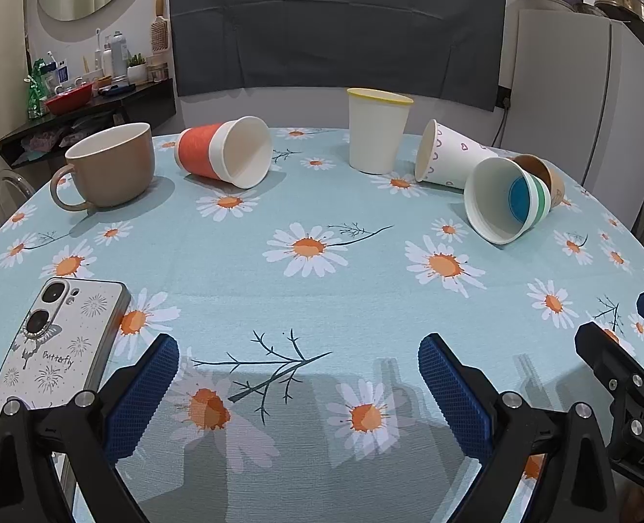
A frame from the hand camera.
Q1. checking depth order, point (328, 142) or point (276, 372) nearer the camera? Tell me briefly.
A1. Point (276, 372), it seems.

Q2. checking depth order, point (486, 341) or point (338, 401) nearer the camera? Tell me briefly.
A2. Point (338, 401), it seems.

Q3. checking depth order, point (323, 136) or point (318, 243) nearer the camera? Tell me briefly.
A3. Point (318, 243), it seems.

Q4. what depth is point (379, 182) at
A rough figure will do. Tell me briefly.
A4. Looks like 31 cm.

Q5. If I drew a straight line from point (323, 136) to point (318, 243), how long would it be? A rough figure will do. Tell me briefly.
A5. Looks like 27 cm.

